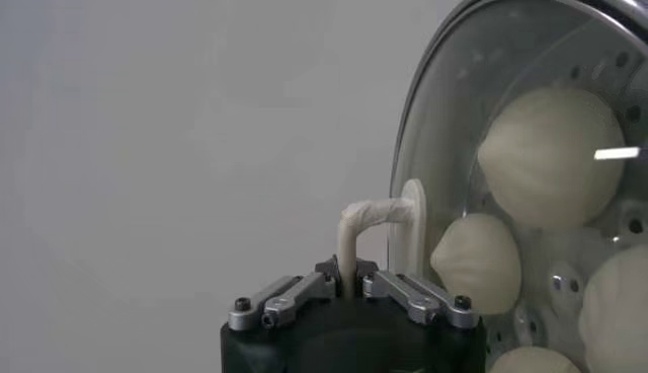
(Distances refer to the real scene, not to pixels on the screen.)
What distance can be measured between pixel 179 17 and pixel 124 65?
103 millimetres

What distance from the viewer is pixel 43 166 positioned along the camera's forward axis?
45.8cm

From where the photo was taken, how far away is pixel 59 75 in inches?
18.10

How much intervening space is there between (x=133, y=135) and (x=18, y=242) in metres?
0.214

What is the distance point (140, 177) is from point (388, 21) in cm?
42.6

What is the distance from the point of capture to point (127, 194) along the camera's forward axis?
1.524 feet

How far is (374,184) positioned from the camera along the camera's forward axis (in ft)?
1.630

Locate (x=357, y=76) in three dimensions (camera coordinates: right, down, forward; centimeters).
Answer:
(4.8, -16.4, 49.0)

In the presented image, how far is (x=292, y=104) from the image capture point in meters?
0.481

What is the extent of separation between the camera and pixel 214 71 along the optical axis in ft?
1.543

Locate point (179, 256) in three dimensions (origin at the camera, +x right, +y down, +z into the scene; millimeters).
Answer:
(-207, 98, 472)

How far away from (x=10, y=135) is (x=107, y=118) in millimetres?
131

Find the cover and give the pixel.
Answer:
[446,122]

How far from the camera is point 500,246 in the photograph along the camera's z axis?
244 millimetres

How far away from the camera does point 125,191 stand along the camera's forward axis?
0.464 m
